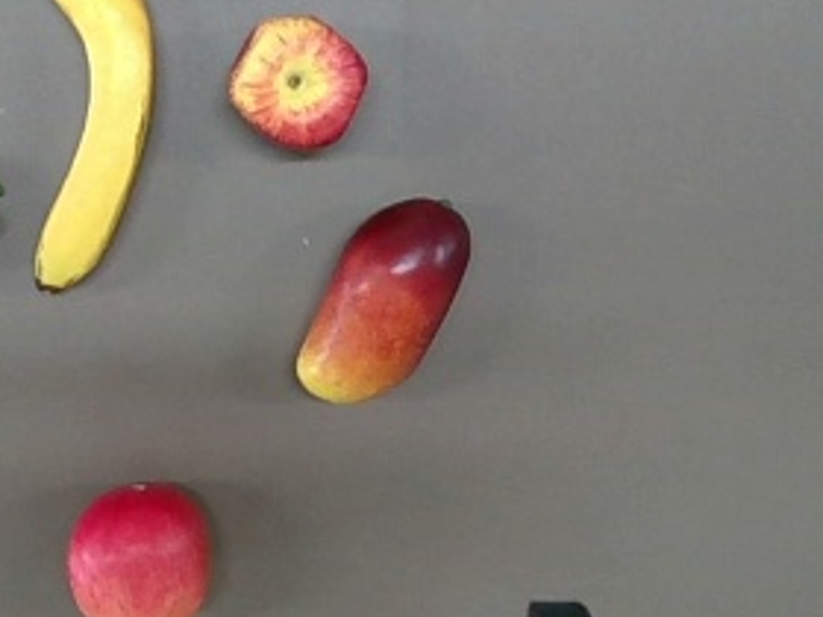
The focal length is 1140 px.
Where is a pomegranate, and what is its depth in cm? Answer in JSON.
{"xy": [139, 559], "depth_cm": 58.5}
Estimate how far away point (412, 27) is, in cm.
62.3
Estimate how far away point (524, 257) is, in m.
0.637
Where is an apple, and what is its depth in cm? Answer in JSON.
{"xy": [298, 83], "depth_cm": 56.4}
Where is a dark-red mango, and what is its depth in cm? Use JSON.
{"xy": [380, 301], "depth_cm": 58.2}
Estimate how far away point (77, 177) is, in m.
0.595
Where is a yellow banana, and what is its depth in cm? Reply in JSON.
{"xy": [101, 110], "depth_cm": 58.9}
